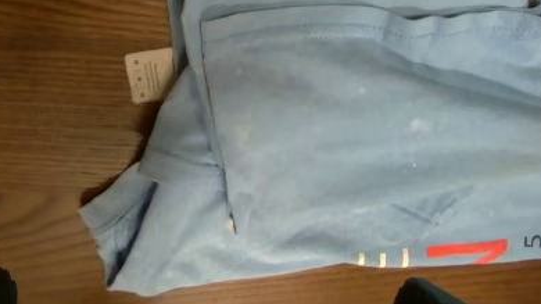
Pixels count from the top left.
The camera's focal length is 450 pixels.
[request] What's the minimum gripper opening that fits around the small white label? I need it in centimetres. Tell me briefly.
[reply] The small white label has a width of 2.2 cm.
